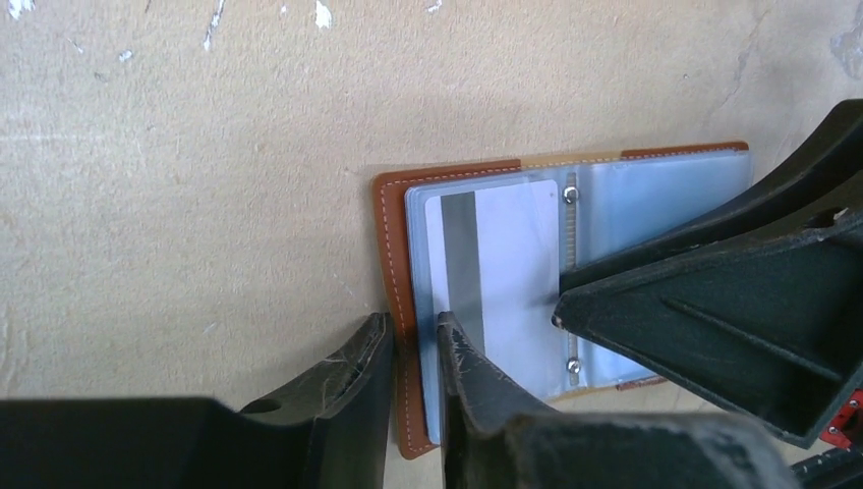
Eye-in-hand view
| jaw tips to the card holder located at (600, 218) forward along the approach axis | 1.6 in |
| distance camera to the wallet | 6.3 in |
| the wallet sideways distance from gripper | right 1.6 in |
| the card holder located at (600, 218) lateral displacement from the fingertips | right 2.8 in |
